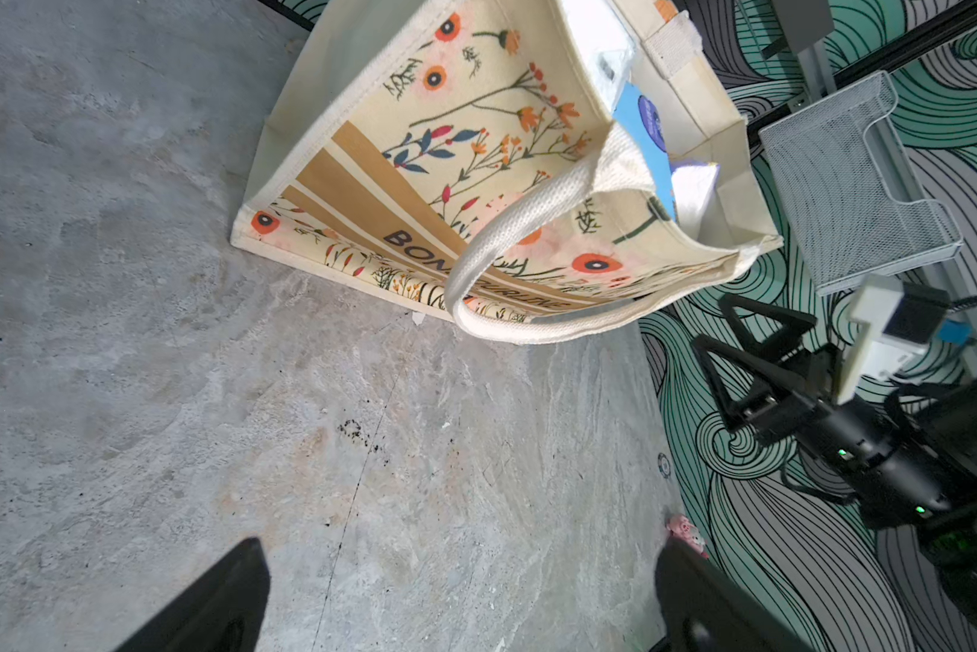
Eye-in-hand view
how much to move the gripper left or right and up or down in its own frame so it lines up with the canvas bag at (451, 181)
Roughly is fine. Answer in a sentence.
To line the gripper up with the canvas bag at (451, 181) in its own frame, it should move 1 centimeter to the left and 5 centimeters up.
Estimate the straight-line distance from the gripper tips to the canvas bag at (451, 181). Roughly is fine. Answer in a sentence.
The canvas bag at (451, 181) sits 20 centimeters from the gripper's fingertips.
